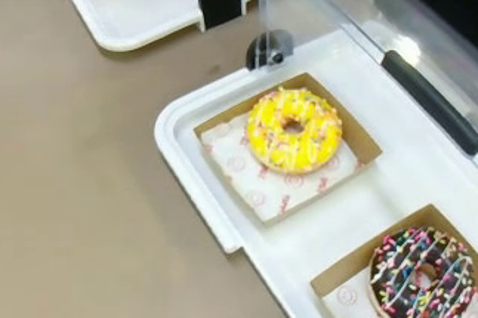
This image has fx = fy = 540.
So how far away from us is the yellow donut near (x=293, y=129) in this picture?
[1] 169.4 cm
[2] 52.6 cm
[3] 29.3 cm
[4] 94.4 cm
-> [2] 52.6 cm
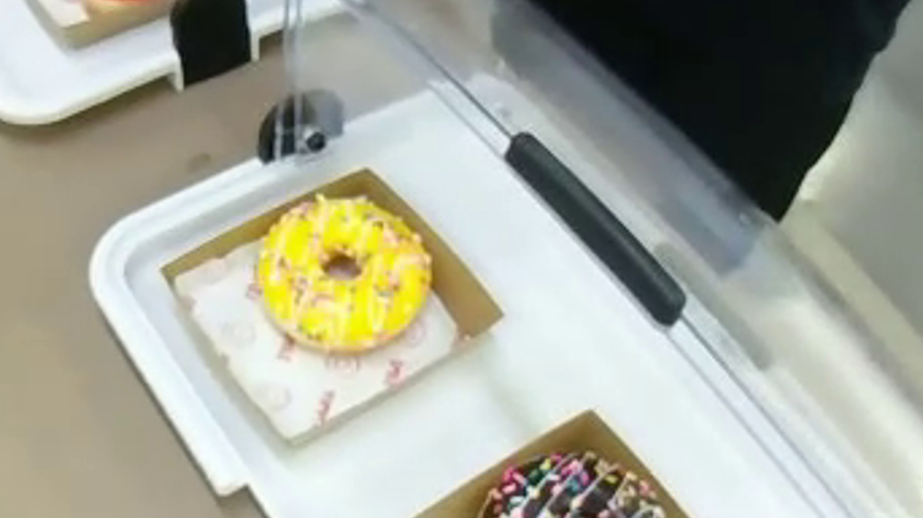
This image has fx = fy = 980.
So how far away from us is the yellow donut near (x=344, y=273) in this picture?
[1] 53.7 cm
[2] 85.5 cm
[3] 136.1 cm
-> [1] 53.7 cm
